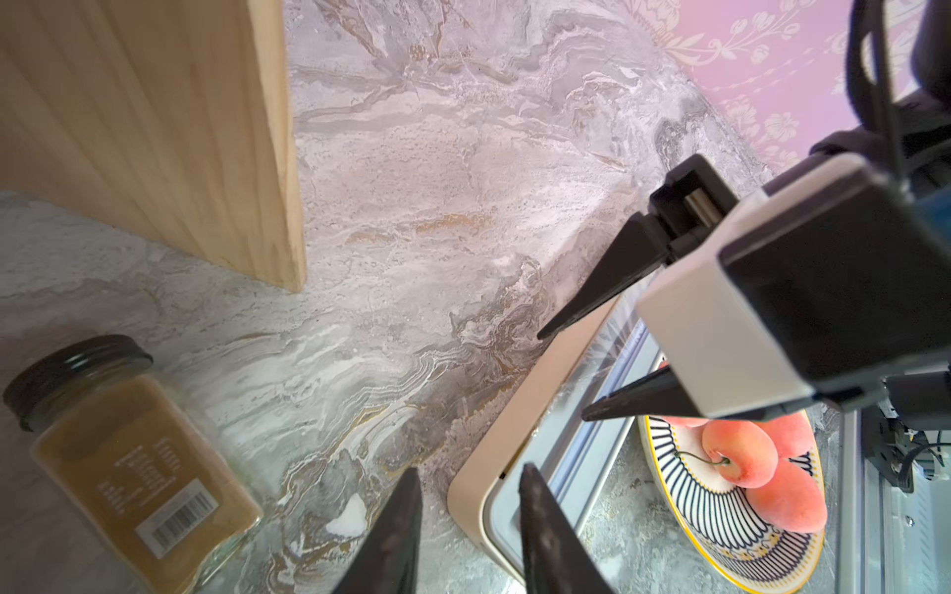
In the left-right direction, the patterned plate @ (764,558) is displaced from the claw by 9.0 inches to the right.
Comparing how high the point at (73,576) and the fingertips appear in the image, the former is lower.
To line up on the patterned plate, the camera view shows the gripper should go down.
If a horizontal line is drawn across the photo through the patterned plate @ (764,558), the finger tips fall above it.
